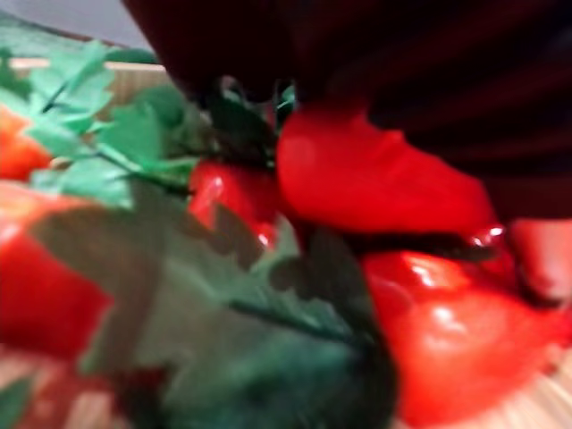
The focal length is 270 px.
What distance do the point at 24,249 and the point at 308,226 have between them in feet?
0.24

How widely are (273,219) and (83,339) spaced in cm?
6.1

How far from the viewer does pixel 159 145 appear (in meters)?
0.13

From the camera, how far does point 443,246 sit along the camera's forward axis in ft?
0.29

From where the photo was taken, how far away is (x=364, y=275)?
0.08 metres

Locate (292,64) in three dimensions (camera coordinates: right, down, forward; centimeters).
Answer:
(0.0, -4.6, 7.9)

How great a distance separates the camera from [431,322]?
72 millimetres

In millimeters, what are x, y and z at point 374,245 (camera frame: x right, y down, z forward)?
(27, 7, 89)

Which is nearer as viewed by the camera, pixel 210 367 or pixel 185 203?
pixel 210 367

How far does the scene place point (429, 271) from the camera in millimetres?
73

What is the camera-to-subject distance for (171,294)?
2.86 inches

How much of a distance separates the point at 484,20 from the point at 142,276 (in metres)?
0.09

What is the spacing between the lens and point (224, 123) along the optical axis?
120 millimetres

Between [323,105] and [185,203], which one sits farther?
[185,203]

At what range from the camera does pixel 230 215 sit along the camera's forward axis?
92mm

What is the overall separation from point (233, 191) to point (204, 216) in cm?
1.5

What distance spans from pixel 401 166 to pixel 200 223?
0.06m

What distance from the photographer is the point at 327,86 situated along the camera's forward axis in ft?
0.22

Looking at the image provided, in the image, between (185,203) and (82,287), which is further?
(185,203)

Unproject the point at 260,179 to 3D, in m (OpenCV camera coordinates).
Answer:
(-0.013, -0.018, 0.109)
